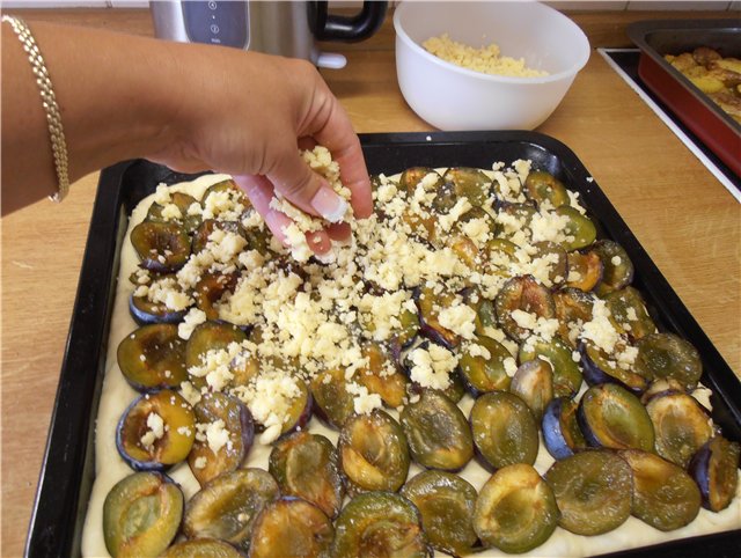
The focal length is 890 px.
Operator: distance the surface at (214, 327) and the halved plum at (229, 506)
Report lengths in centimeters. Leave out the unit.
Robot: 9
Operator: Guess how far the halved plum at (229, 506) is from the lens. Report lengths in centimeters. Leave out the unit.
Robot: 39
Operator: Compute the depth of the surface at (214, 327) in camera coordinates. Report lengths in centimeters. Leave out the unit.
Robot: 44
